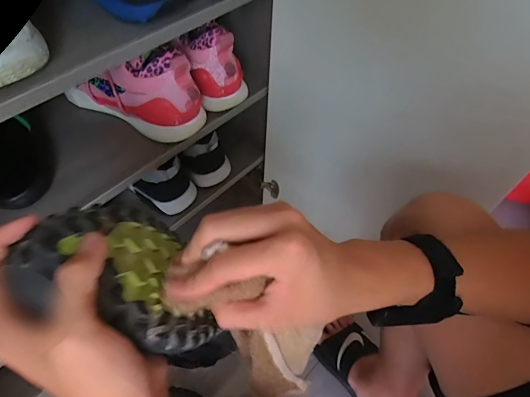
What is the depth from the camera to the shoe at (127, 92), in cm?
54.6
